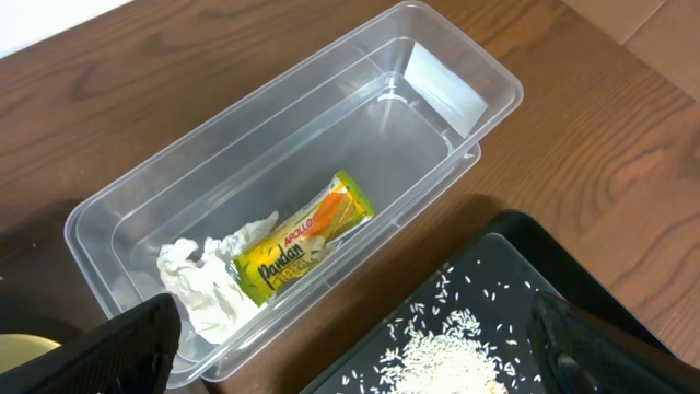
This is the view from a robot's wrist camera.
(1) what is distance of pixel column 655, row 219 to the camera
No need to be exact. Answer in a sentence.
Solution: In this image, the depth of pixel column 655, row 219 is roughly 354 mm.
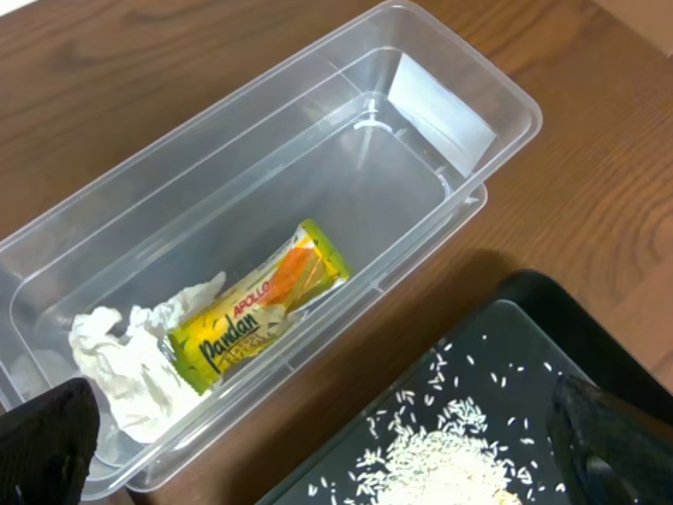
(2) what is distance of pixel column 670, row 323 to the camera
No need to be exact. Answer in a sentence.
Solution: In this image, the depth of pixel column 670, row 323 is roughly 353 mm.
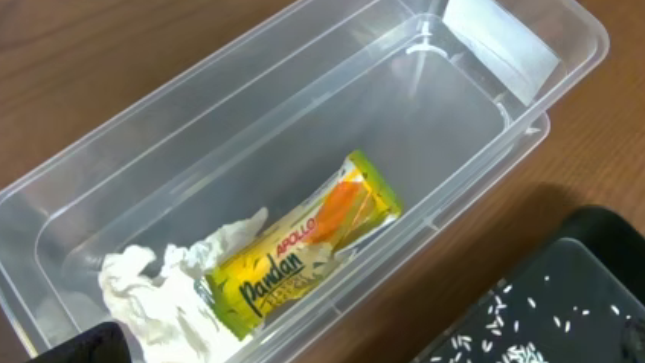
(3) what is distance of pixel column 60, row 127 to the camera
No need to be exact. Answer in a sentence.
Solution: In this image, the depth of pixel column 60, row 127 is roughly 369 mm.
